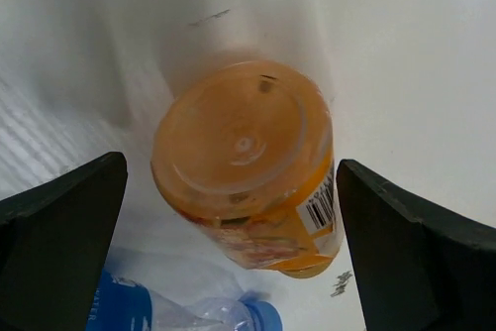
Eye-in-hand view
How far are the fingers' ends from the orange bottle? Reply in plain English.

2.0 centimetres in a straight line.

